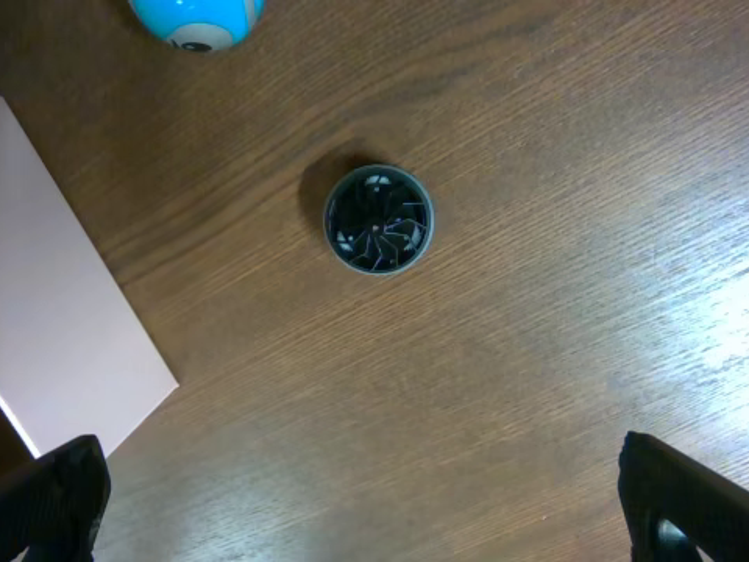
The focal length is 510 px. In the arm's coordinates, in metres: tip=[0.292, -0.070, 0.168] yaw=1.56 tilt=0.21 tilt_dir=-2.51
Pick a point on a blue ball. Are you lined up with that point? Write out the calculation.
Blue ball: at (203, 25)
Where the gripper would land: (393, 270)
Gap right in the image ≈ -0.078 m
Gap up in the image ≈ 0.104 m
Image right, in the arm's axes = (cos(yaw), sin(yaw)) = (cos(1.56), sin(1.56)) = (0.011, 1.000)
Image up, in the arm's axes = (-sin(yaw), cos(yaw)) = (-1.000, 0.011)
Move = gap right * image right + gap up * image up = -0.078 * (0.011, 1.000) + 0.104 * (-1.000, 0.011) = (-0.105, -0.077) m
Goal = tip + move = (0.292, -0.070) + (-0.105, -0.077) = (0.187, -0.147) m
Distance to move = sqrt((-0.105)^2 + (-0.077)^2) = 0.130 m
Lined up (within 0.02 m)? 0.130 >= 0.02, so no
